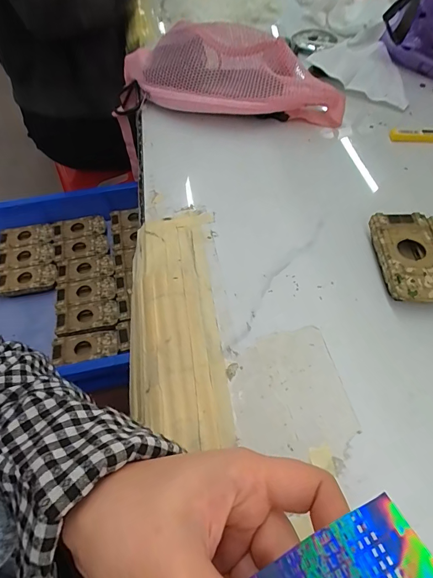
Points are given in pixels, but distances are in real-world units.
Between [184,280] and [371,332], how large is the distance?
0.555 ft

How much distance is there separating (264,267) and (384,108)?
32.6cm

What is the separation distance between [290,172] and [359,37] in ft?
1.194

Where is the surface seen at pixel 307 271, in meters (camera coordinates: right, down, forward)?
(0.087, -0.017, 0.342)

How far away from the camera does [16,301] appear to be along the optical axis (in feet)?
2.038

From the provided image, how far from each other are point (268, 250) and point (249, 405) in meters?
0.160

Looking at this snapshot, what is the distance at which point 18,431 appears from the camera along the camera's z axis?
0.183 meters

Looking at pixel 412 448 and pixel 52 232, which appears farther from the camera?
pixel 52 232

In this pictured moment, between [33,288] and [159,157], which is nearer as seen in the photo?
[159,157]

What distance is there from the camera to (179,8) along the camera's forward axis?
0.745 m

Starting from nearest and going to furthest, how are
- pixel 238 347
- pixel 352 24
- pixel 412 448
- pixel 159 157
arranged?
pixel 412 448
pixel 238 347
pixel 159 157
pixel 352 24

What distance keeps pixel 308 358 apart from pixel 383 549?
0.540 ft

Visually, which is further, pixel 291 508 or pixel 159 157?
pixel 159 157

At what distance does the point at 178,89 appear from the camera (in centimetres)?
47.6

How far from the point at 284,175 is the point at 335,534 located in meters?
0.377

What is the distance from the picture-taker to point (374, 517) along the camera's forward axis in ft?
0.443

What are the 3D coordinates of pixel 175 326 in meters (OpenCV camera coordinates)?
(-0.034, 0.032, 0.304)

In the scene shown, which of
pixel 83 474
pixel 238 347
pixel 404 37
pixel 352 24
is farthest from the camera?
pixel 352 24

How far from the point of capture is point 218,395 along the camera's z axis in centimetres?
27.2

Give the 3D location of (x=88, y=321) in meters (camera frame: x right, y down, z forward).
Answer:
(-0.203, 0.052, 0.569)

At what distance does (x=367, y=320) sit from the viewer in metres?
0.306

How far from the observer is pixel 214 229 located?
0.378 meters

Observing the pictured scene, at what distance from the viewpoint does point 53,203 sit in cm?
66.2
